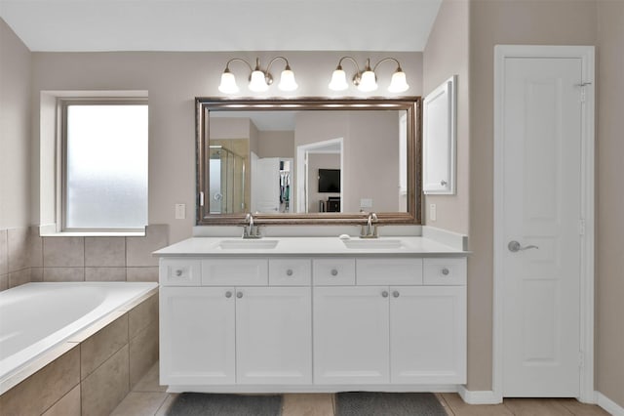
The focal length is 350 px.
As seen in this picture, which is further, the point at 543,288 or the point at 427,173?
the point at 427,173

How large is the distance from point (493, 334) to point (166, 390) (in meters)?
1.90

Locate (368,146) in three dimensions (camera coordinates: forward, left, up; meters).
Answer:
(2.59, -0.41, 0.45)

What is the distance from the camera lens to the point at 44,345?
4.88 feet

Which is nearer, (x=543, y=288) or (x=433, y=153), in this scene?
(x=543, y=288)

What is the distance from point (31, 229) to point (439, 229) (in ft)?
9.44

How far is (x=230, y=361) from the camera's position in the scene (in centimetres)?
194

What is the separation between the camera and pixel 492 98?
6.31 feet

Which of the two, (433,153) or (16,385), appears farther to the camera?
(433,153)

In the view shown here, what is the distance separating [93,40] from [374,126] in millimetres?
2081

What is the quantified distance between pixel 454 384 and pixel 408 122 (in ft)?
5.65

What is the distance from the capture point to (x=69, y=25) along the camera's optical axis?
2.38 metres

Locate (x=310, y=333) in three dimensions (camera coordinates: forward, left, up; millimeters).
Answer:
(1937, 8, -691)

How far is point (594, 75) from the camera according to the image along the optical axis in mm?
1928

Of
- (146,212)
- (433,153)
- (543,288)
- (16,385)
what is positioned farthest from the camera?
(146,212)

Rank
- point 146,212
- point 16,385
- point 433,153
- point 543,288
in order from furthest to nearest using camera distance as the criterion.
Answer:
point 146,212, point 433,153, point 543,288, point 16,385

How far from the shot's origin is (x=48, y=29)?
2398 millimetres

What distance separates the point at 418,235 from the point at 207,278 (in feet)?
4.99

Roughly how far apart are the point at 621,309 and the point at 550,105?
3.70ft

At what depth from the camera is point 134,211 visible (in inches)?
109

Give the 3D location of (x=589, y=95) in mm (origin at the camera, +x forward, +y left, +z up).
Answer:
(1927, -1522, 618)

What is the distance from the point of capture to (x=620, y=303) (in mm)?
1822

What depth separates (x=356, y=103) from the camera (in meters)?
2.55
